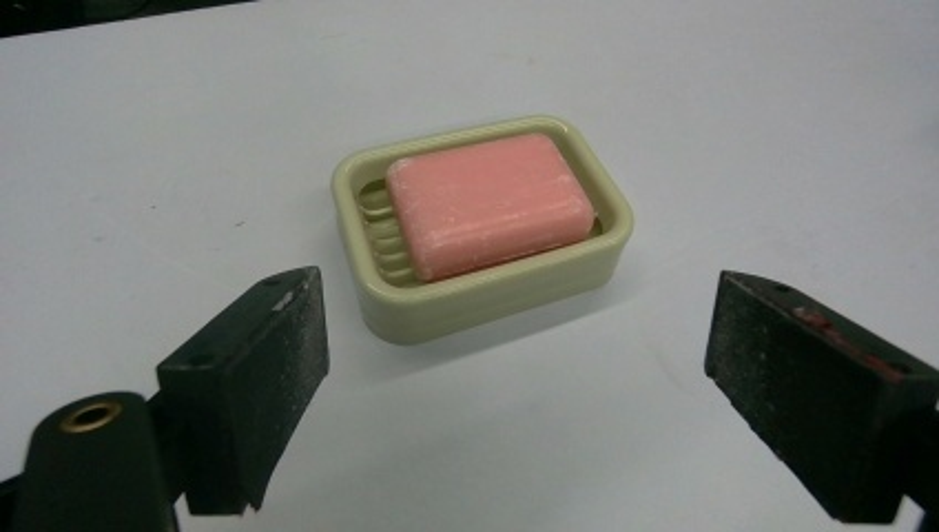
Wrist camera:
Point to a pink soap bar, then give the depth in inches. Answer in JSON.

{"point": [488, 200], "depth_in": 8}

Point to the cream soap dish, then give the depth in inches. Answer in JSON.

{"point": [477, 295], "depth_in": 8}

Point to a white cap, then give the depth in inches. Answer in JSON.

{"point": null, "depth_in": null}

